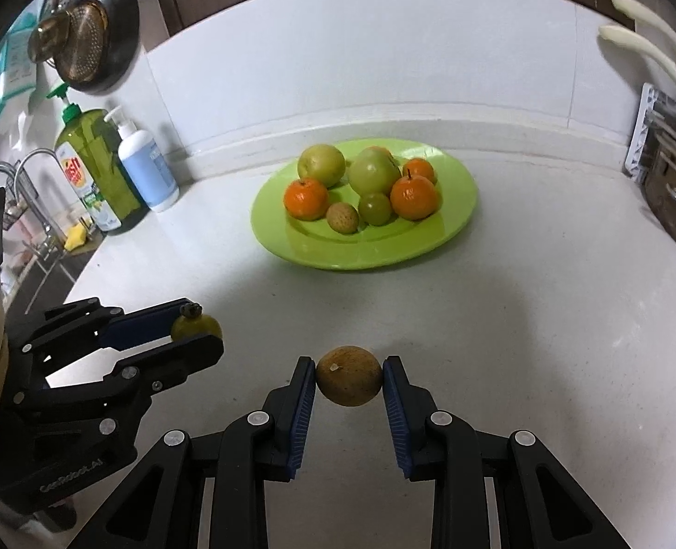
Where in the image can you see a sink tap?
[36, 207]

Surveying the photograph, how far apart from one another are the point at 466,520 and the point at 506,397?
125 millimetres

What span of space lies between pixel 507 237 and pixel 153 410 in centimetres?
32.8

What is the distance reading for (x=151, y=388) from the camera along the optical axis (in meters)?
0.094

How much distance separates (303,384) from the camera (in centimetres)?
9.8

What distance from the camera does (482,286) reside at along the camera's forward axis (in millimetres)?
191

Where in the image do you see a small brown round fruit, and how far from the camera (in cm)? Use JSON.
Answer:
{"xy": [349, 382], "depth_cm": 10.8}

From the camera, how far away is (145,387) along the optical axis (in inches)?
3.62

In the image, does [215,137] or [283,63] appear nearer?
[283,63]

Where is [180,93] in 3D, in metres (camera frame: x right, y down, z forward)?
(-0.238, -0.275, 0.319)

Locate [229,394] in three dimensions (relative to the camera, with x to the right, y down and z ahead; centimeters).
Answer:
(-7.5, 8.1, 17.3)

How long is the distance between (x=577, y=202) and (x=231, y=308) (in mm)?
376

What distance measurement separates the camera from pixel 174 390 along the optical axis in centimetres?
18.0

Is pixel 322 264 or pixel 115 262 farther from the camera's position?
pixel 115 262

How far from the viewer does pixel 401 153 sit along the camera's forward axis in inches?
12.30

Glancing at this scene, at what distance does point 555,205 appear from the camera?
0.771 feet

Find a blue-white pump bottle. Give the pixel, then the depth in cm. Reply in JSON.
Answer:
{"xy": [146, 168], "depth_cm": 32.9}

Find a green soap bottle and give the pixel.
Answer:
(94, 168)

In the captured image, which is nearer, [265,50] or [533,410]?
[533,410]

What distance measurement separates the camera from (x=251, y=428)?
7.1 cm

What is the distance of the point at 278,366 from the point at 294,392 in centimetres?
9.5
